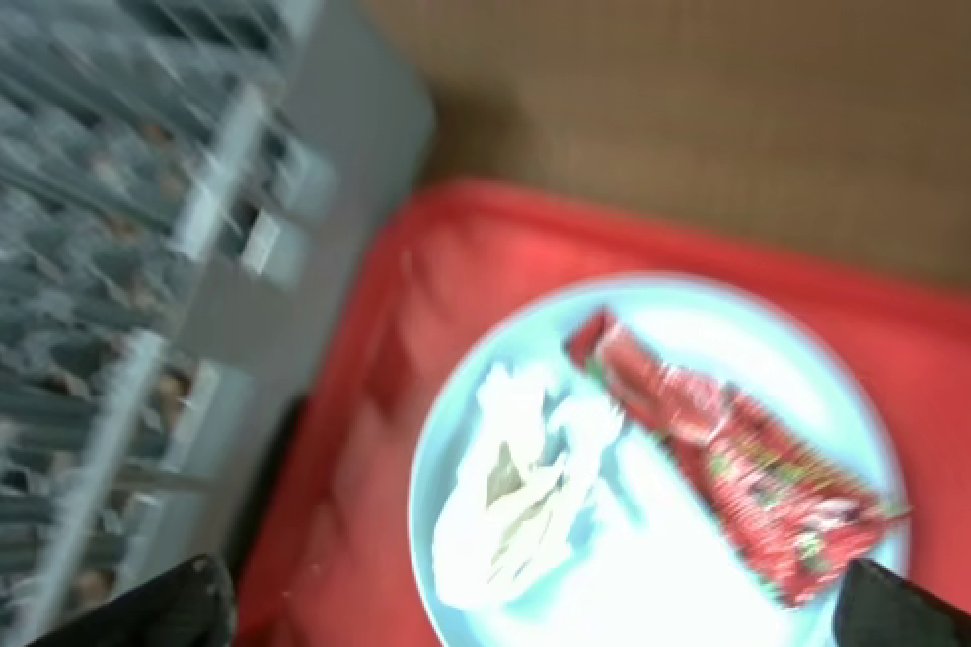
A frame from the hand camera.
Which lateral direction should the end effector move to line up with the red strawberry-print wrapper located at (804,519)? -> Right
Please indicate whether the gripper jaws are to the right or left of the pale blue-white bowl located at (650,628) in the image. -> Left
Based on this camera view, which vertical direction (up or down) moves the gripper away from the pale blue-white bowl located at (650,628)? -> Up
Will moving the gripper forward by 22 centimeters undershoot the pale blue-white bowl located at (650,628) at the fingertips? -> No
